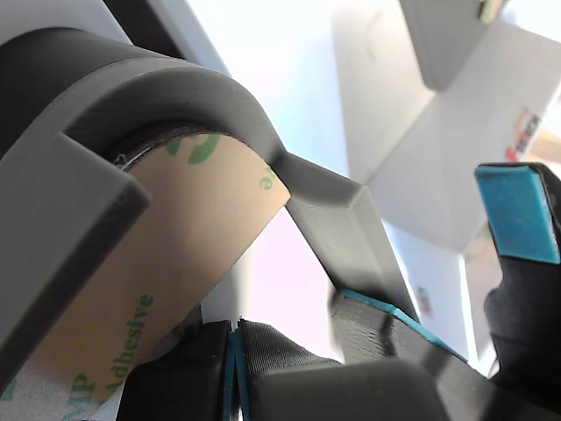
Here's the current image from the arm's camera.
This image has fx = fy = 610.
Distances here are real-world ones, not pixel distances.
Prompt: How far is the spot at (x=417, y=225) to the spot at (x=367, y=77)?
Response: ~83mm

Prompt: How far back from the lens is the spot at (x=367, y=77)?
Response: ~301mm

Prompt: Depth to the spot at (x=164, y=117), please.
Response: ~102mm

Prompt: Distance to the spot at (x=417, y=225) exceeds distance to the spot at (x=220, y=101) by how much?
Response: ~210mm

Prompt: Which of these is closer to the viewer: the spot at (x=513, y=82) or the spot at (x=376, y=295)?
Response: The spot at (x=376, y=295)

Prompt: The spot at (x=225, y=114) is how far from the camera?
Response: ~112mm

